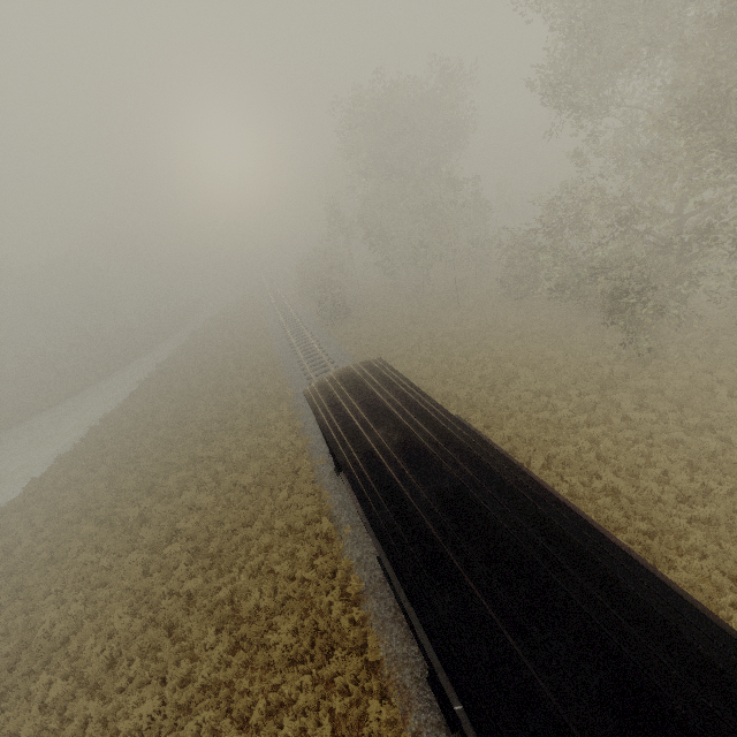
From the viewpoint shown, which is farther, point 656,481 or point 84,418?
point 84,418

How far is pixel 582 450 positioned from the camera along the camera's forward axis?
14.8 meters

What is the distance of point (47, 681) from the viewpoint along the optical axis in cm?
1267

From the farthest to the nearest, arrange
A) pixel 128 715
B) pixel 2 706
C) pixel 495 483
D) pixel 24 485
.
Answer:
pixel 24 485
pixel 2 706
pixel 128 715
pixel 495 483

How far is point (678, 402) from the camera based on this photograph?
15.2 m

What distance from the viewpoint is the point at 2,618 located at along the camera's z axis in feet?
50.3

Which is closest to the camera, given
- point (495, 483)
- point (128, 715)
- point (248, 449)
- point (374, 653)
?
point (495, 483)

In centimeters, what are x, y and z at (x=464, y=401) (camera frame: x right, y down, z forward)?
(520, 178, 1994)

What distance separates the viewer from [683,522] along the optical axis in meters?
11.1

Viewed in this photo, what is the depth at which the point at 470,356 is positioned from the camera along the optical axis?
78.1ft

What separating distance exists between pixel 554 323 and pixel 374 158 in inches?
736

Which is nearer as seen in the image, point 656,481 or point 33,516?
point 656,481

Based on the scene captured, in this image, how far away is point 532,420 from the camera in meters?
17.2

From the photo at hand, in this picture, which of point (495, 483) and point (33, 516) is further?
point (33, 516)

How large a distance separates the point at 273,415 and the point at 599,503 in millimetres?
18339

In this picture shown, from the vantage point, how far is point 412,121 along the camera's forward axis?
101ft

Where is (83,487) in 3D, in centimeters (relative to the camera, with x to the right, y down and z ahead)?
(-1790, 748, 2314)

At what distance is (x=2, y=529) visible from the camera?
72.4 ft
